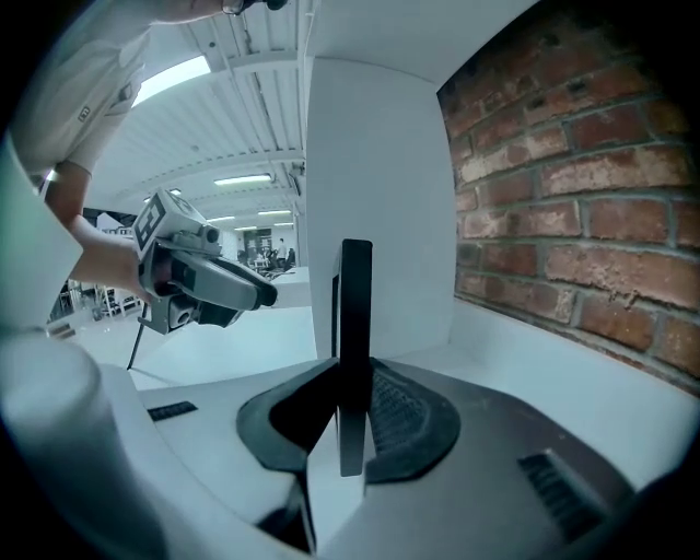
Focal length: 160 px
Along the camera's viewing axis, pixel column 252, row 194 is 339.9 centimetres out.
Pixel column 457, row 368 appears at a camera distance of 19.8 centimetres.
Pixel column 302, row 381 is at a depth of 6.9 centimetres.
